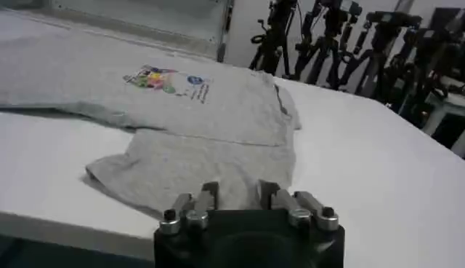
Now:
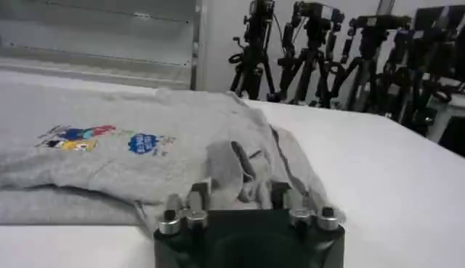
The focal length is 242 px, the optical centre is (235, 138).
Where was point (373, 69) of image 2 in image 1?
[382, 62]
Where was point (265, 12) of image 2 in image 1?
[290, 0]
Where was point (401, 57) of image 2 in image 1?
[407, 53]
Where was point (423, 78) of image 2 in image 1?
[428, 75]
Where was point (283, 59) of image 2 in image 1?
[301, 44]
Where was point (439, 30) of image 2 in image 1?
[448, 32]
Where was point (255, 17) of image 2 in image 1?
[280, 3]
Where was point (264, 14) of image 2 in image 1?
[289, 2]
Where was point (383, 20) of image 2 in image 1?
[397, 17]
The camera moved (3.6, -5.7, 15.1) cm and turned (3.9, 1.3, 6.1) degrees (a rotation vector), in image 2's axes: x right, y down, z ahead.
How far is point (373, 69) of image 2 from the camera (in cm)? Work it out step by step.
Match in image 1: (382, 62)
Lens distortion: small
With the camera's turn undone = (382, 62) rotated by (-3.9, -1.3, -6.1) degrees = (364, 66)
Parallax in x = 364 − 373 = -9 px, too small to triangulate
Depth ≈ 107.6 cm
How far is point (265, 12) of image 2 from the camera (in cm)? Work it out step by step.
Match in image 1: (290, 0)
Lens distortion: small
With the camera's turn undone = (290, 0) rotated by (-3.9, -1.3, -6.1) degrees = (269, 17)
Parallax in y = 17 − 12 = 5 px, too small to triangulate
Depth ≈ 85.6 cm
